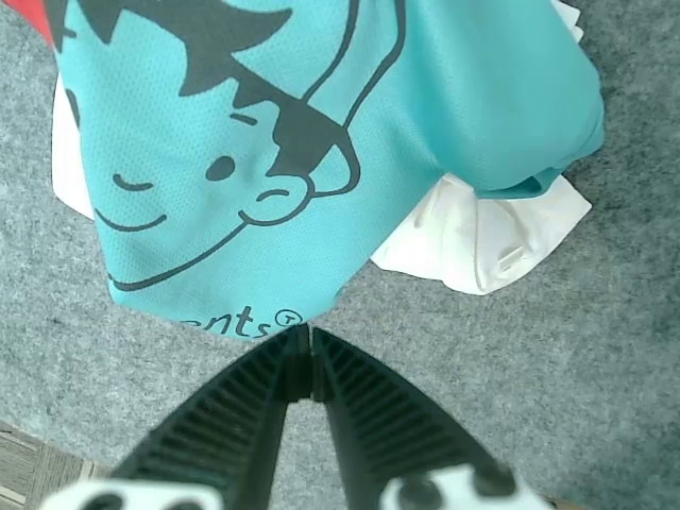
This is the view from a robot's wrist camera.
how about the white shirt near 489,235, is it farther than 10 cm from the camera
Return JSON.
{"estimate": true}
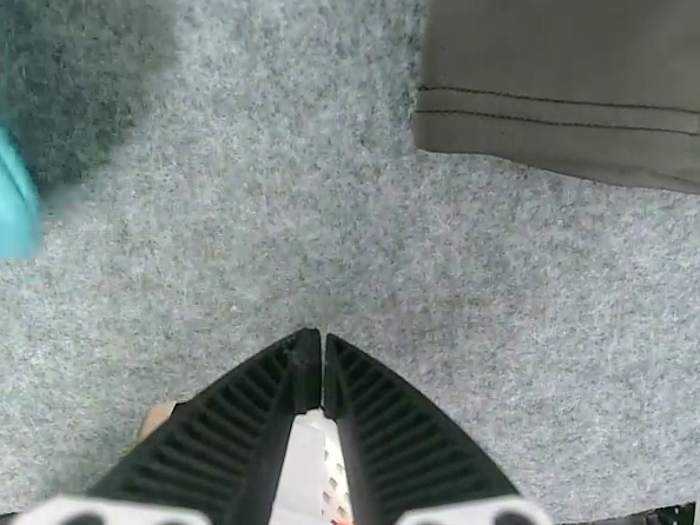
how about the olive shirt near 569,82, is it farther than 26 cm from the camera
Return JSON.
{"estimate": false}
